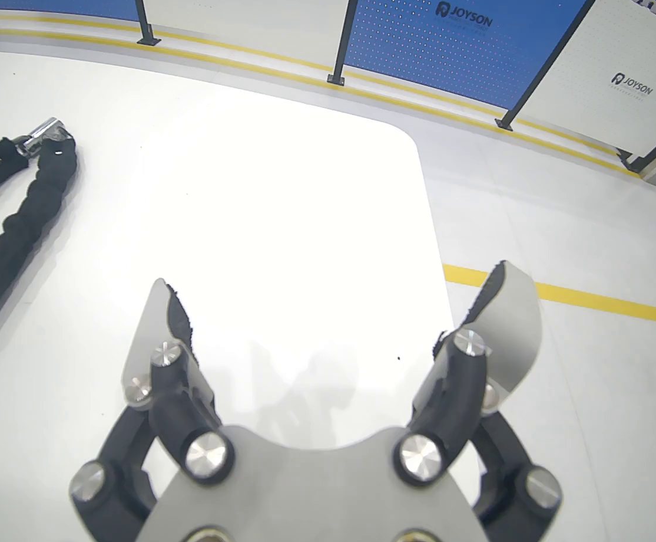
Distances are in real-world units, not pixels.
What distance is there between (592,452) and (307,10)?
108.78 inches

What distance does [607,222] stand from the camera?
5.793 feet

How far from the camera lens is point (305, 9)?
179.2 cm

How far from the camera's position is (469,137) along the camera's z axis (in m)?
2.01

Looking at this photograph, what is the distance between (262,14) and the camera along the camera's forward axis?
1.83m

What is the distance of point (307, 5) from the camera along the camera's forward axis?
1.77 meters

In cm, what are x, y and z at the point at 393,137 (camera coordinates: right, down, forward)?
(9.8, -19.7, 41.2)

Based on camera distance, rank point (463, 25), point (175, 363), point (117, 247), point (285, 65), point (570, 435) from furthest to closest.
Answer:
point (285, 65)
point (463, 25)
point (570, 435)
point (117, 247)
point (175, 363)

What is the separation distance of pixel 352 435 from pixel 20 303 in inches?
10.24

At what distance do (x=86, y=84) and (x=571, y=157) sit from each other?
294.2 centimetres

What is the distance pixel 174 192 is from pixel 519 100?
107.66 inches

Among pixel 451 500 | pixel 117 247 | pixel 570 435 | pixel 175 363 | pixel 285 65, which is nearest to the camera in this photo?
pixel 451 500

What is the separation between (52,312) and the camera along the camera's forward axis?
0.627ft

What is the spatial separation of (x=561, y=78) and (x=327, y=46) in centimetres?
169.0

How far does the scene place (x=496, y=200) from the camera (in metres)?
1.66

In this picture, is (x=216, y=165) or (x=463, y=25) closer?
(x=216, y=165)

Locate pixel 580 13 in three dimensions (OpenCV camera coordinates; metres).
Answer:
(1.589, -1.608, 1.583)

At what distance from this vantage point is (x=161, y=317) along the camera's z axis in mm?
92

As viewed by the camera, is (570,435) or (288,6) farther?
(288,6)

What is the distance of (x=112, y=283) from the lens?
213 millimetres

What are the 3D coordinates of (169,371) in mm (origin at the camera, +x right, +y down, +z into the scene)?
(-45, 29, 78)

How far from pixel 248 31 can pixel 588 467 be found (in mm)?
3010

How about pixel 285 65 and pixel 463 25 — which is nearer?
pixel 463 25
